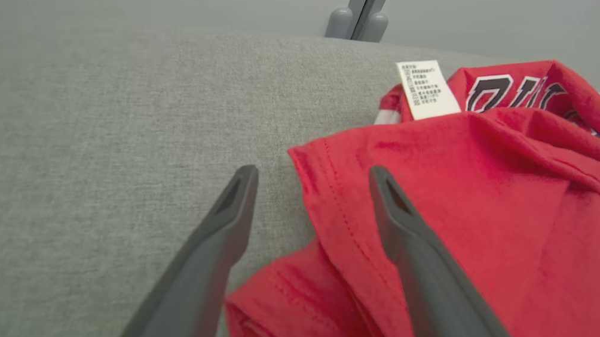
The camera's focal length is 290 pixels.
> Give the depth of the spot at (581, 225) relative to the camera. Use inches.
5.4 in
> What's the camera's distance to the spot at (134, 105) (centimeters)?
16.5 cm
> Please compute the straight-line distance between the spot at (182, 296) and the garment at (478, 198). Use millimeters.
129 mm
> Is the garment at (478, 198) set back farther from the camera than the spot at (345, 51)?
no
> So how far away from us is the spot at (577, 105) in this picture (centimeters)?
17.1 cm
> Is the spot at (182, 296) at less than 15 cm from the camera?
yes
